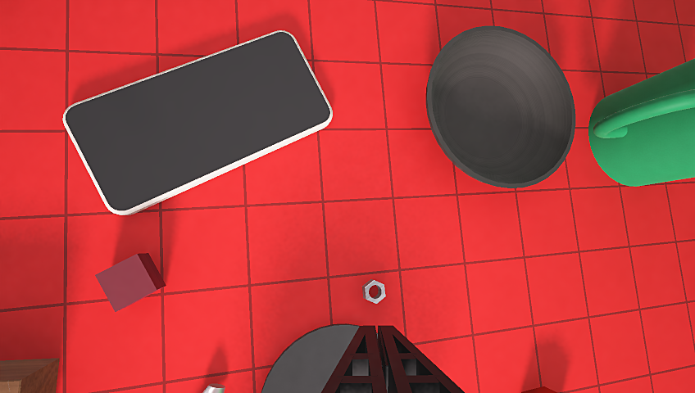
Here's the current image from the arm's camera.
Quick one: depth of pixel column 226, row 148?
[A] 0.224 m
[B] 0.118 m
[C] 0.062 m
A
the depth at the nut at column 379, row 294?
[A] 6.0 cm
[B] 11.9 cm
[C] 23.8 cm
C
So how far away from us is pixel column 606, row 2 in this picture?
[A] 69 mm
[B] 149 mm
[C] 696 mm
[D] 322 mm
D
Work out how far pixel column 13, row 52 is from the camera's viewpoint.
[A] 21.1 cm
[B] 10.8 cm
A
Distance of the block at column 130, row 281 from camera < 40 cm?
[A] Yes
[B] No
A
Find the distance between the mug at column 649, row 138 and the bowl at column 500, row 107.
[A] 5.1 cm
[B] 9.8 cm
B
